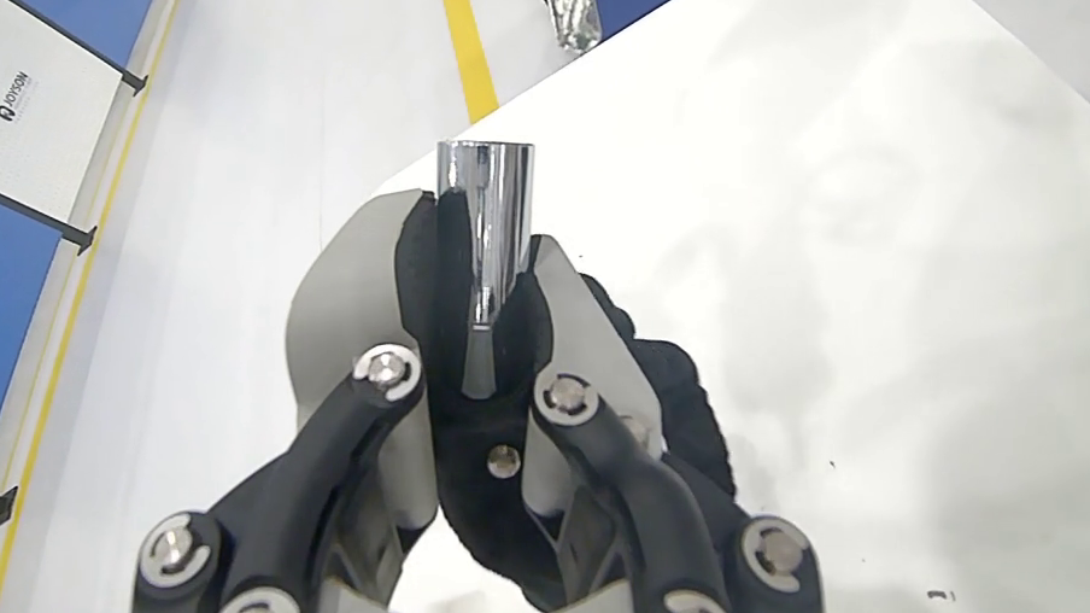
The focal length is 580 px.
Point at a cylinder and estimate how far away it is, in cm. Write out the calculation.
Position in the image: (492, 176)
Edge pixels: (475, 398), (486, 143)
Span in the image = √((486 - 475)² + (398 - 143)²) = 255 px
Actual span ≈ 4.8 cm
Depth = focal length · actual span / span in the image = 580 · 4.8 / 255 = 10.9 cm
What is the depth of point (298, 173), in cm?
209.6
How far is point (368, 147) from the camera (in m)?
1.910
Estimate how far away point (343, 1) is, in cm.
256.1
